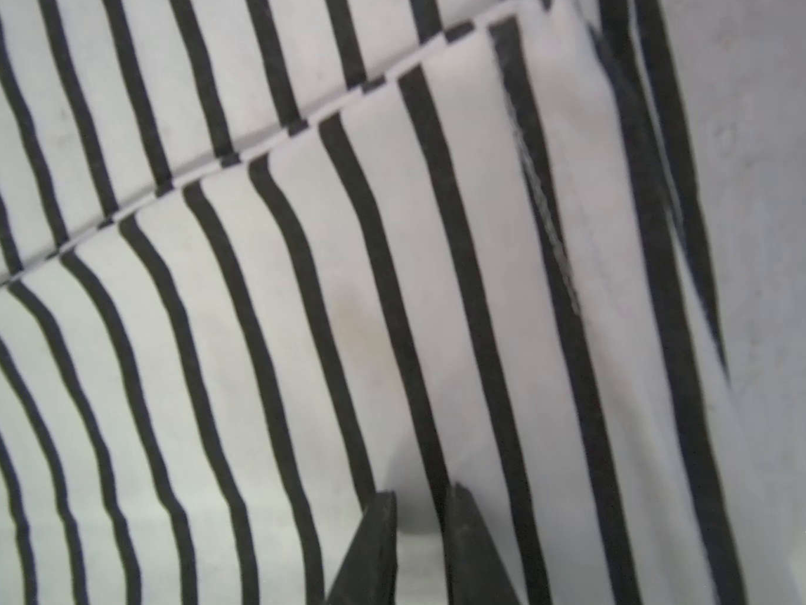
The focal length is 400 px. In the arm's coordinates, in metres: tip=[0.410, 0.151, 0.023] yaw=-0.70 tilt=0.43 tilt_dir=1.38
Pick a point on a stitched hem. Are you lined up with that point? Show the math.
Stitched hem: at (540, 190)
Where the gripper would land: (417, 500)
Offset right in the picture ≈ 0.027 m
Offset up in the picture ≈ 0.070 m
Picture right, in the arm's axes = (cos(yaw), sin(yaw)) = (cos(-0.70), sin(-0.70)) = (0.765, -0.644)
Picture up, in the arm's axes = (-sin(yaw), cos(yaw)) = (0.644, 0.765)
Move = offset right × picture right + offset up × picture up = 0.027 × (0.765, -0.644) + 0.070 × (0.644, 0.765) = (0.066, 0.036) m
New position = tip + move = (0.410, 0.151) + (0.066, 0.036) = (0.476, 0.187) m
Distance to move = √(0.066² + 0.036²) = 0.075 m
Lined up (within 0.02 m)? 0.075 ≥ 0.02, so no
